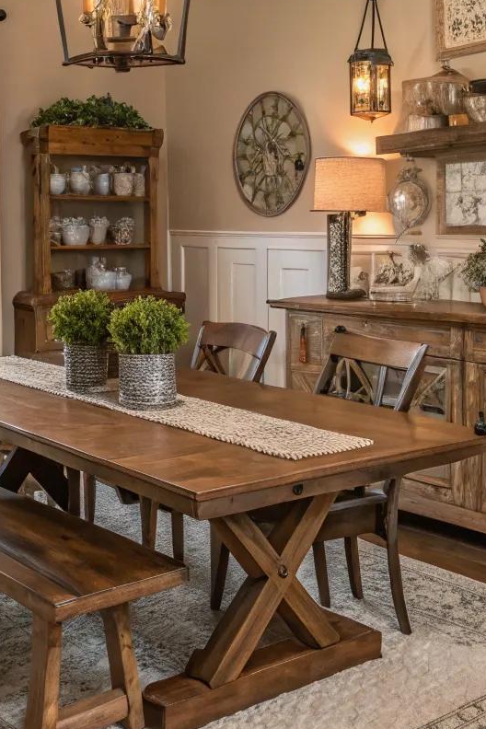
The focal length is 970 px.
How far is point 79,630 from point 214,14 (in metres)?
3.86

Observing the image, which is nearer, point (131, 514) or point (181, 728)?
point (181, 728)

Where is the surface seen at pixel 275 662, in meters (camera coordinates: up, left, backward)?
(-0.77, -0.08, -2.61)

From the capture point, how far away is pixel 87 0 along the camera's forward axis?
2.56 m

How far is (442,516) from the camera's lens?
388 centimetres

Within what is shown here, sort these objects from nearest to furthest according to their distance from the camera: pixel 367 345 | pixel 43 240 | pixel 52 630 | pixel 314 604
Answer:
pixel 52 630, pixel 314 604, pixel 367 345, pixel 43 240

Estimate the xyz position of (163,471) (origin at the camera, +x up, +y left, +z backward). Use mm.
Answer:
(-229, 173, -2128)

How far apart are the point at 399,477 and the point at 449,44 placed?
2.43 m

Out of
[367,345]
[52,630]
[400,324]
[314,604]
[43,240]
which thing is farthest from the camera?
[43,240]

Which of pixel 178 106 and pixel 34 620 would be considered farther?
pixel 178 106

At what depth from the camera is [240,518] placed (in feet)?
7.82

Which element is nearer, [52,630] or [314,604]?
[52,630]

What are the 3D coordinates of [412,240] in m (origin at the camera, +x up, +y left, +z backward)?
(0.58, -0.79, -4.47)

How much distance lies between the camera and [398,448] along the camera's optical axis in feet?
7.78

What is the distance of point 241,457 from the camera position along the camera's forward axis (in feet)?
7.44

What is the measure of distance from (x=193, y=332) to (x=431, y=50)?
246cm

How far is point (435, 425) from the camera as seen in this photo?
2659mm

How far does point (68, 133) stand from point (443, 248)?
2.28 metres

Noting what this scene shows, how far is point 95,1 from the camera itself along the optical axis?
2.55 metres

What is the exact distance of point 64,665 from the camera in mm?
2797

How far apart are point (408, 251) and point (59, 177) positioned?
2.16m

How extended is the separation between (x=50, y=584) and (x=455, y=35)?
3.06m

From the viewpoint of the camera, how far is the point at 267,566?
248cm
